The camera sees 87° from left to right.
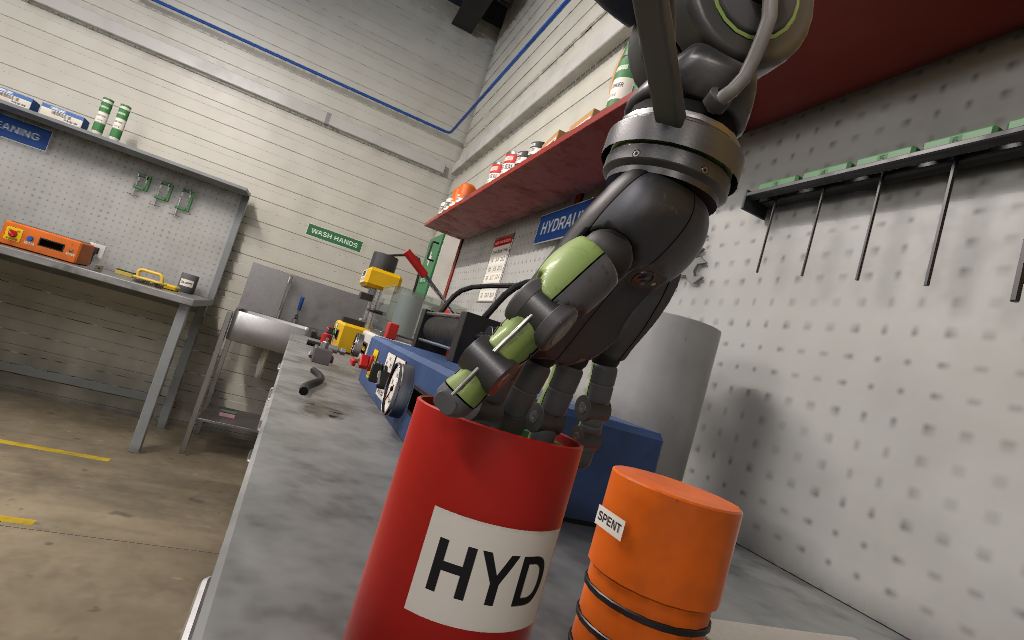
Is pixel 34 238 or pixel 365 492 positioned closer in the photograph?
pixel 365 492

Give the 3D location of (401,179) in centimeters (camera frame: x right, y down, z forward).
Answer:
(-84.2, -107.1, 409.4)

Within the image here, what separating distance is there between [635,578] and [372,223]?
397.8 cm

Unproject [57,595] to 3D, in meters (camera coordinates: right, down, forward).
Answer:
(-1.347, 0.817, 1.592)

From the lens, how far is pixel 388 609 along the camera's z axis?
0.780 ft

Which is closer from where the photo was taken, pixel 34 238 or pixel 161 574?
pixel 161 574

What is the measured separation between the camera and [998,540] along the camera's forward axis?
53.2 centimetres

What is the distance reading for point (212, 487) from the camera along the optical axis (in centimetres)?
274.7

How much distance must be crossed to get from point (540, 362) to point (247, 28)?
14.301 feet

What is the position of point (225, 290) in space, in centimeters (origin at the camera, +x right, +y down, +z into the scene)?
(-196.5, -20.2, 368.4)

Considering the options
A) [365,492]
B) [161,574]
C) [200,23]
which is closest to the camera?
[365,492]

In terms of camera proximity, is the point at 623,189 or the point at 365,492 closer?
the point at 623,189

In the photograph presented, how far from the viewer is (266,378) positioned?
379.2cm

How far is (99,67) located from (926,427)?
4475 mm

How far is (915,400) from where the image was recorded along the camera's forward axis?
63.8cm

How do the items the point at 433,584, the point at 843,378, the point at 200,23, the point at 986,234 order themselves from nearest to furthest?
the point at 433,584 < the point at 986,234 < the point at 843,378 < the point at 200,23

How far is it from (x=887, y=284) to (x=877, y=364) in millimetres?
110

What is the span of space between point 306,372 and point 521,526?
1.16m

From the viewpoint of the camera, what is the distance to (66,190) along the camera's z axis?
3266mm

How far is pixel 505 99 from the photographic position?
3.44 metres

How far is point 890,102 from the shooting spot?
0.79m

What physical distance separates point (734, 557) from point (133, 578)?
6.445 ft

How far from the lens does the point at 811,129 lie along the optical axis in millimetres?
912
